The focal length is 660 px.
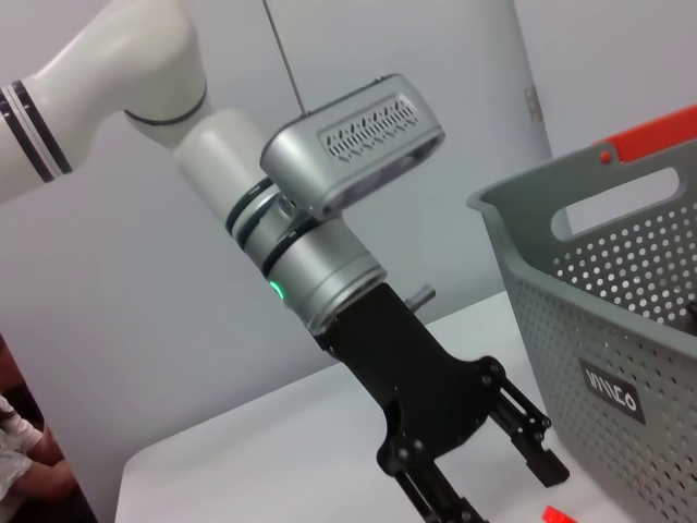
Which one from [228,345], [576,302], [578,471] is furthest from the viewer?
[228,345]

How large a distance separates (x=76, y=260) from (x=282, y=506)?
365 mm

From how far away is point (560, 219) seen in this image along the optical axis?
2.724 feet

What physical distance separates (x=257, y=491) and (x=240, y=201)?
0.296 meters

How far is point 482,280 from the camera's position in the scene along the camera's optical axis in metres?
0.844

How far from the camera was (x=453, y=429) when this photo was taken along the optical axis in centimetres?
36.8

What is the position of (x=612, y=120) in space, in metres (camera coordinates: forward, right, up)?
(0.679, 0.263, 0.147)

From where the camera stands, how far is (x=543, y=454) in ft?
1.327

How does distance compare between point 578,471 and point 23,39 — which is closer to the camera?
point 578,471

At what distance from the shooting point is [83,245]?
72.5cm

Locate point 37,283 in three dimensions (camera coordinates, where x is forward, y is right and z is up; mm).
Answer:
(721, -344, -21)

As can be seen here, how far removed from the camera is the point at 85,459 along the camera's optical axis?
76.0 cm

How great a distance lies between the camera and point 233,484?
60.5cm

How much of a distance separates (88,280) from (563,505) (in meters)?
0.540

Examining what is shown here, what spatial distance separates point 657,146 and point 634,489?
267 mm

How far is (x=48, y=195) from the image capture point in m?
0.709

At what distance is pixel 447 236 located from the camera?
82.3 centimetres

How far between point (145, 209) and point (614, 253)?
48.8 cm

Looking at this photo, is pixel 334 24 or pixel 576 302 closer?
pixel 576 302

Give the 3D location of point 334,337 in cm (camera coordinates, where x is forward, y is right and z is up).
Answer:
(38.6, -1.2, -4.3)

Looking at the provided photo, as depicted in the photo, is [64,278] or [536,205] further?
[64,278]

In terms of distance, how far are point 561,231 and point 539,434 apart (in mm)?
479

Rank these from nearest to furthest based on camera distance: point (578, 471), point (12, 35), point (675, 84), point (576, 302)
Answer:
point (576, 302) < point (578, 471) < point (675, 84) < point (12, 35)
